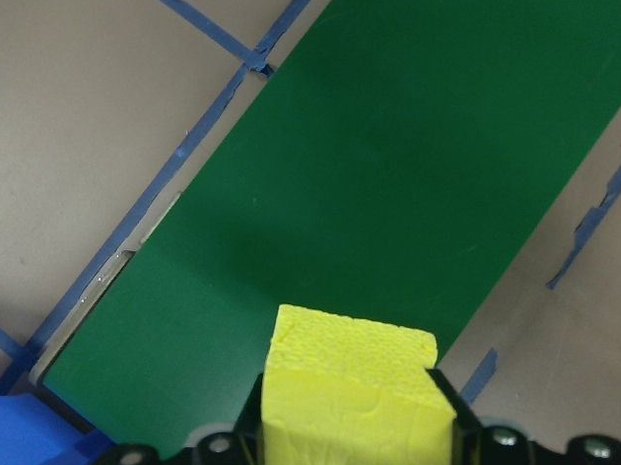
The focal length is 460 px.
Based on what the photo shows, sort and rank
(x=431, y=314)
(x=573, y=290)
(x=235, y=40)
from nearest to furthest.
(x=431, y=314)
(x=573, y=290)
(x=235, y=40)

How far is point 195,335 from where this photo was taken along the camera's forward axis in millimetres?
221

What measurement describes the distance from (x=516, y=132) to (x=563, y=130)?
23mm

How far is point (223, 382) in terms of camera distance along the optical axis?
0.219 m

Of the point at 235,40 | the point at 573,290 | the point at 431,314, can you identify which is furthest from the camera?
the point at 235,40

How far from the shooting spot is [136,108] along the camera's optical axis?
0.308 m

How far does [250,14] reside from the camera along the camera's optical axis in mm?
310

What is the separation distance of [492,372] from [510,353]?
0.66 inches

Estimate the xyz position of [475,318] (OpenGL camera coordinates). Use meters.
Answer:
(0.105, -0.055, -0.288)

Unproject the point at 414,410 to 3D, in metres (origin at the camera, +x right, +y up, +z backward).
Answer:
(0.028, -0.048, -0.124)

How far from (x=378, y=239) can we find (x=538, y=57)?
12.1 centimetres

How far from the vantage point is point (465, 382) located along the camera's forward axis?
286mm

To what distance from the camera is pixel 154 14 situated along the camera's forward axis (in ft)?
1.024

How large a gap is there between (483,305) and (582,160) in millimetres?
110

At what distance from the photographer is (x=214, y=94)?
0.307 meters

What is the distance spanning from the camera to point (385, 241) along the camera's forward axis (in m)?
0.220

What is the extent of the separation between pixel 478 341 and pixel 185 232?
7.54 inches

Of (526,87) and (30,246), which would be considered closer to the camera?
(526,87)

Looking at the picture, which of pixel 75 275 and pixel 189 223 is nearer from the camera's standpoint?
pixel 189 223

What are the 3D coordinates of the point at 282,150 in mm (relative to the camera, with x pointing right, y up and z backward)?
(-14, 41, -226)

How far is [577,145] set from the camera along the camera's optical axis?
220 mm

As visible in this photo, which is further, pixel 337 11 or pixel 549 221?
pixel 549 221

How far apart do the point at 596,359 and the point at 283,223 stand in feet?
0.715
